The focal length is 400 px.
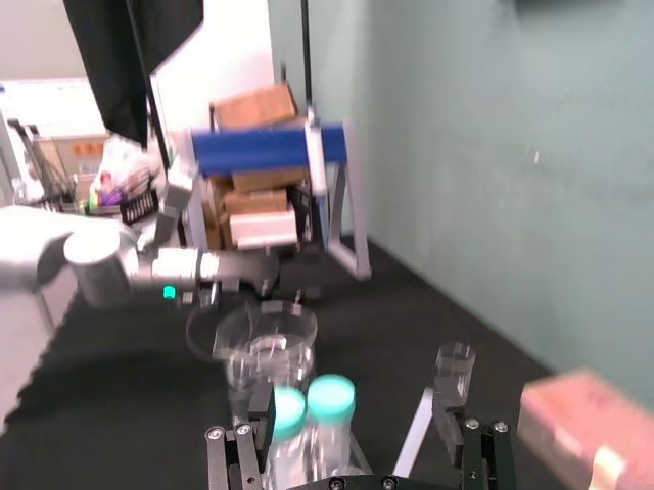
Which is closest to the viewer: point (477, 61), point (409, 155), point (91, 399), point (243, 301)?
point (91, 399)

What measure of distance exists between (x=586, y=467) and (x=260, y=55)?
8.817 feet

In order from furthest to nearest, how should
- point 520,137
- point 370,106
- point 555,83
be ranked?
point 370,106
point 520,137
point 555,83

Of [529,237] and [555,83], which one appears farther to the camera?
[529,237]

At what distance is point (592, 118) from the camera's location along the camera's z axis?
2.218 feet

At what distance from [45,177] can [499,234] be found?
1.564 m

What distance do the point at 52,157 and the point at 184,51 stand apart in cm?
111.8

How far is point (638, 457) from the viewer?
12.36 inches

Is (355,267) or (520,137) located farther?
(520,137)

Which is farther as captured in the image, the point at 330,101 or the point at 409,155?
the point at 330,101

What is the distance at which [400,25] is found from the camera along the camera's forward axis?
3.827 ft

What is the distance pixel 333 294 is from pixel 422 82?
72.9cm

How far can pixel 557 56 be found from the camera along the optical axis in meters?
0.718

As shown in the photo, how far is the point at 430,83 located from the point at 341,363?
2.820ft

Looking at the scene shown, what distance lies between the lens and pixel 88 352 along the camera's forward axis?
55.0cm

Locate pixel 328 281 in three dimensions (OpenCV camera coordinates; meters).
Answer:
(-0.005, 0.055, 0.743)

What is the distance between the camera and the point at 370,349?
54.5 centimetres

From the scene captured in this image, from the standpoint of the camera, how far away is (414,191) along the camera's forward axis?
49.23 inches

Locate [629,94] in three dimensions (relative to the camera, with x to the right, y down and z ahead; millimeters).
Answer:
(461, -243, 615)

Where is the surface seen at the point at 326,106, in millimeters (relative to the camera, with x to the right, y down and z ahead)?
(-21, -659, 1824)

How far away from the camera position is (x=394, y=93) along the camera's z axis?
4.130ft

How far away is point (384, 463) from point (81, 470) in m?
0.287

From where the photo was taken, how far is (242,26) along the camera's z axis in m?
2.423
